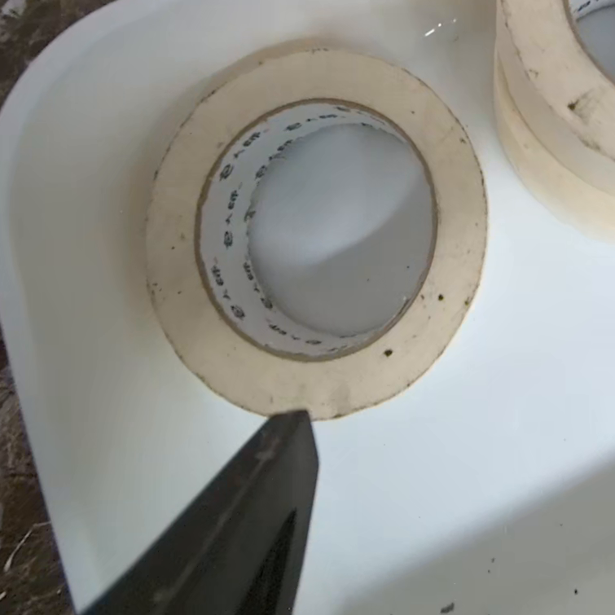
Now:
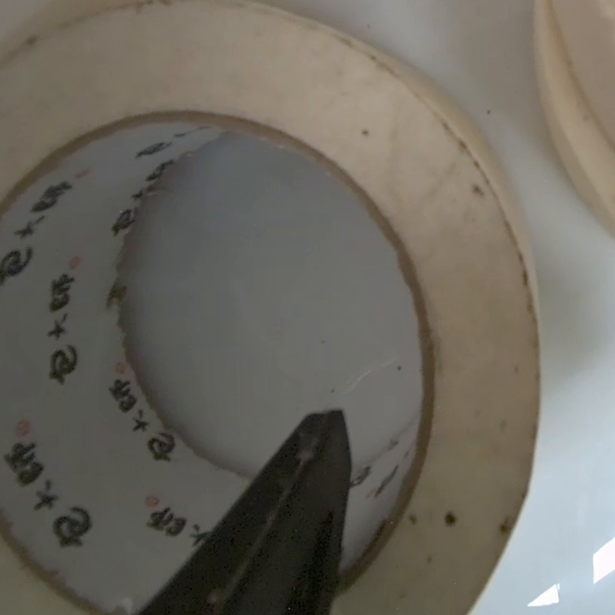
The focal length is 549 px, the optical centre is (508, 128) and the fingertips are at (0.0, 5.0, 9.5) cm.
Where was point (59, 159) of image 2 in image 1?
[266, 117]
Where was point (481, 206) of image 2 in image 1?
[464, 147]
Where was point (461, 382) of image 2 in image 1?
[450, 230]
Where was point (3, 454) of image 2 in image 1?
[210, 267]
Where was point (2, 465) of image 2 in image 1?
[210, 271]
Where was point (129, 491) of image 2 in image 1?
[258, 311]
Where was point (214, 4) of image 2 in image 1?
[348, 52]
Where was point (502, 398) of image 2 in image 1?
[469, 238]
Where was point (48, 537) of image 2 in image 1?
[229, 310]
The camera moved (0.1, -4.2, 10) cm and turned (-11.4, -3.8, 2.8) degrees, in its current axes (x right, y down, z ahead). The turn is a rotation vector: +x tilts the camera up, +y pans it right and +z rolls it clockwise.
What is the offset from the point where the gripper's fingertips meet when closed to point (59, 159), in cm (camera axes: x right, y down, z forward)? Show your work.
Same point in image 1: (266, 117)
Lens distortion: small
Without the rotation = (266, 117) rotated by (11.4, 3.8, -2.8) degrees = (301, 19)
Disparity in x = 301 - 59 = 242 px
Pixels from centre = 301 - 508 = -207 px
Depth = (focal length * move right - pixels from centre * move ahead) / disparity = (549 * 0.1 - (-207) * 10) / 242 = (54.9 - (-2070)) / 242 = 2124.9 / 242 = 8.8 cm
Right of the camera = (x - centre x) * depth / focal length = (59 - 508) * 8.8 / 549 = -7.2 cm
Down from the camera = (y - centre y) * depth / focal length = (159 - 128) * 8.8 / 549 = 0.5 cm
From the fingertips = (right, down, depth) - fingertips = (-7.2, 0.5, 8.8) - (0.0, 5.0, 9.5) = (-7.2, -4.5, -0.7) cm
Between the fingers? no
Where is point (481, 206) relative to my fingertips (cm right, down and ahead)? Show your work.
Same point in image 1: (464, 147)
Lens distortion: small
Without the rotation = (464, 147) rotated by (11.4, 3.8, -2.8) degrees = (499, 38)
Disparity in y = 38 - 206 = -168 px
Pixels from centre = 38 - 128 = -90 px
Depth = (focal length * move down - pixels from centre * move ahead) / disparity = (549 * (-4.2) - (-90) * 10) / (-168) = (-2305.8 - (-900)) / (-168) = -1405.8 / (-168) = 8.4 cm
Right of the camera = (x - centre x) * depth / focal length = (481 - 508) * 8.4 / 549 = -0.4 cm
Down from the camera = (y - centre y) * depth / focal length = (206 - 128) * 8.4 / 549 = 1.2 cm
From the fingertips = (right, down, depth) - fingertips = (-0.4, 1.2, 8.4) - (0.0, 5.0, 9.5) = (-0.4, -3.8, -1.1) cm
Between the fingers? no
